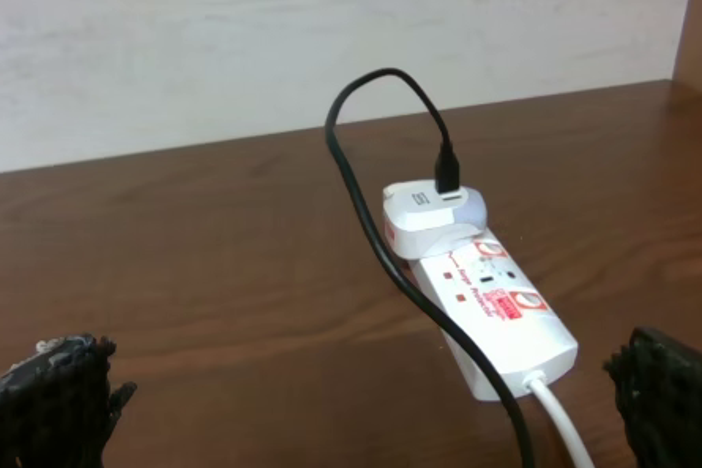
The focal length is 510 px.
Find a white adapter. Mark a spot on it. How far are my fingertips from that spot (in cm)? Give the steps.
Where the fingertips would meet: at (350, 383), depth ≈ 9.5 cm
White adapter: at (436, 221), depth ≈ 33.8 cm
Forward = object depth - fingertip depth = 33.8 - 9.5 = 24.3 cm
Right of the fingertips ≈ 5.6 cm
Down from the fingertips ≈ -1.8 cm
Distance = sqrt(forward^2 + right^2 + down^2) = sqrt(24.3^2 + 5.6^2 + (-1.8)^2) = 25.0 cm
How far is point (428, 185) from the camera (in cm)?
36.2
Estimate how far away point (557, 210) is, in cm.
42.5
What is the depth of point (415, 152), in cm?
53.5
